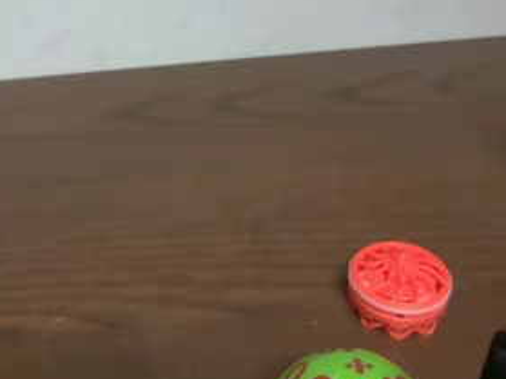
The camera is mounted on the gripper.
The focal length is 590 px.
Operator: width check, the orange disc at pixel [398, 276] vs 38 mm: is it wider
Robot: Yes
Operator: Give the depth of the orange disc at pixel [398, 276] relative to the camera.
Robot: Roughly 305 mm from the viewpoint.
